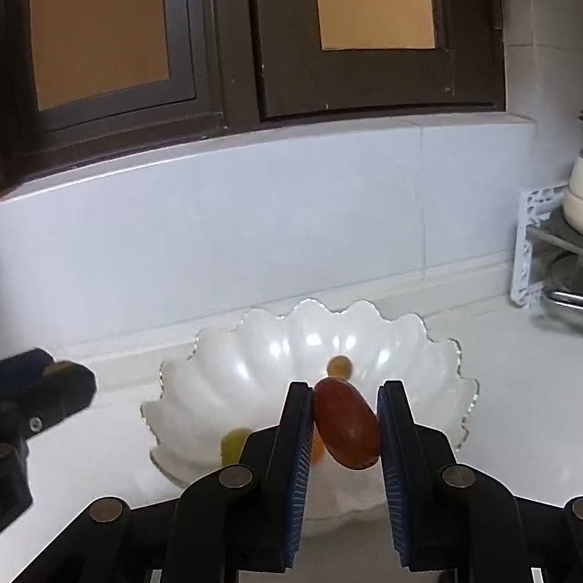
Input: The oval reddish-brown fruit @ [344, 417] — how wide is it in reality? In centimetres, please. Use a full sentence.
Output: The width across the oval reddish-brown fruit @ [344, 417] works out to 1.6 centimeters.
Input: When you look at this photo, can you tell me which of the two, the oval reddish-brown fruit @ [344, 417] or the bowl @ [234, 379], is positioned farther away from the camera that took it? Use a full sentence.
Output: Of the oval reddish-brown fruit @ [344, 417] and the bowl @ [234, 379], the more distant from the viewpoint is the bowl.
